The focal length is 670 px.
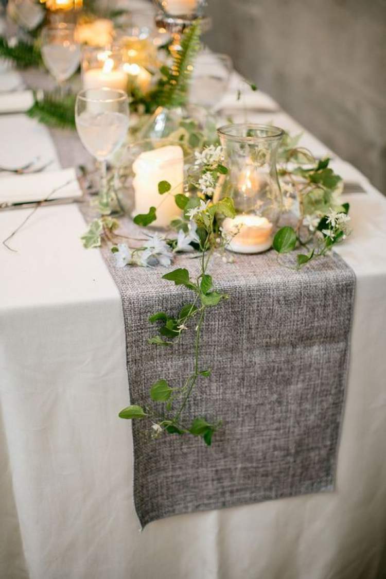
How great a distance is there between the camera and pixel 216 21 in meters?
3.92

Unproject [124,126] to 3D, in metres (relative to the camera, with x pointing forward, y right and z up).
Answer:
(1.13, -0.11, 0.27)

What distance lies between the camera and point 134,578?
44.1 inches

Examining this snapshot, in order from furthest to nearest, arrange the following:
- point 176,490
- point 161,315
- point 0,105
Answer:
point 0,105
point 176,490
point 161,315

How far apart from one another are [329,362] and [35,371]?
0.44 metres

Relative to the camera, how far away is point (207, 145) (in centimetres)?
117

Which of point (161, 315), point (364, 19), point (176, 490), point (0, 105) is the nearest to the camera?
point (161, 315)

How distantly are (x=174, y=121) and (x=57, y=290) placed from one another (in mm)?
522

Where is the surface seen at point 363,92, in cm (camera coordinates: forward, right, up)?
(213, 54, 62)

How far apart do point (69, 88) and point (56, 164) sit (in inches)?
18.1

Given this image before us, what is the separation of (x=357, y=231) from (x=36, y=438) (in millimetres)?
611

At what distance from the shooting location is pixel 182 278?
2.92 feet

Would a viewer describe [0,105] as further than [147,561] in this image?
Yes

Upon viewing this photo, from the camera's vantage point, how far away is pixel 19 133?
1584mm

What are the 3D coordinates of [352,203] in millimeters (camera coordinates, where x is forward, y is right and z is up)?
(1251, 298, 161)

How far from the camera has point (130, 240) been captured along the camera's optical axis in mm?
1072

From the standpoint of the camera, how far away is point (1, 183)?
1246 mm

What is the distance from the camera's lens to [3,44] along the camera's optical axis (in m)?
2.13

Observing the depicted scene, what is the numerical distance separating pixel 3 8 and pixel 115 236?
2.28m

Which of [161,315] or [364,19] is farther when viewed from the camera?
[364,19]

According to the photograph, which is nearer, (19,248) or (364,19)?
(19,248)

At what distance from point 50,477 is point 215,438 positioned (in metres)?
0.26

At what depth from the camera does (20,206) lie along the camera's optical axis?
1186mm
